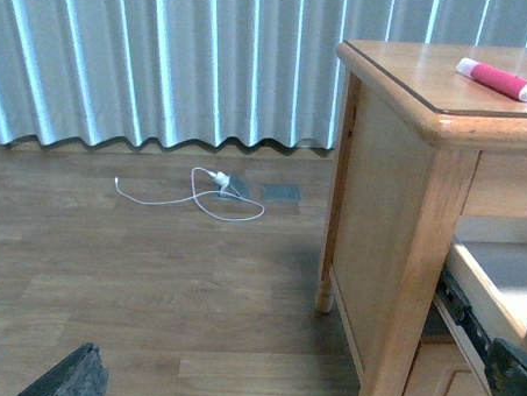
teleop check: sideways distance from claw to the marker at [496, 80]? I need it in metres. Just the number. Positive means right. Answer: 0.22
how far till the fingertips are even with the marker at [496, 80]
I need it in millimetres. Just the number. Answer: 375
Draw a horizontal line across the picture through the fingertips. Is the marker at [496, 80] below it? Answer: no
